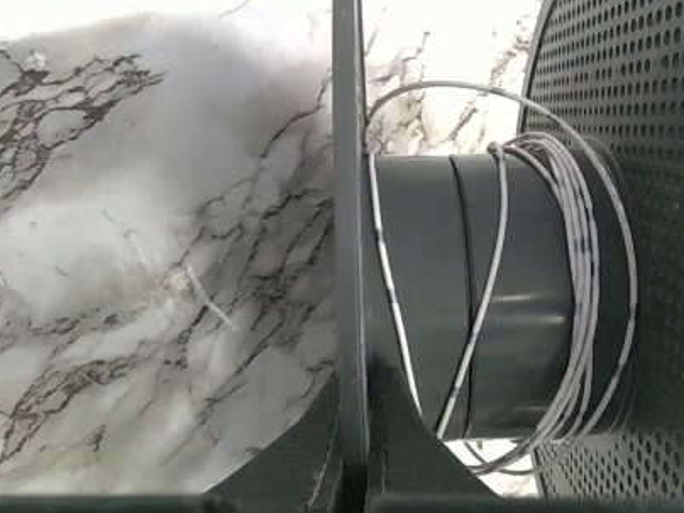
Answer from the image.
closest to cam between the surface at (639, 129) and the surface at (254, 193)? The surface at (639, 129)
what is distance of the surface at (381, 322) to the camera 14.4 cm
Find the depth of the surface at (652, 263). 13.9 cm
In terms of depth, which comes first from the camera: the surface at (132, 209) or the surface at (461, 7)? The surface at (132, 209)
From this vantage point, how far off is the surface at (34, 197)? 19.2 cm
Next, the distance between the surface at (381, 322) and the surface at (254, 193). 11.7 cm
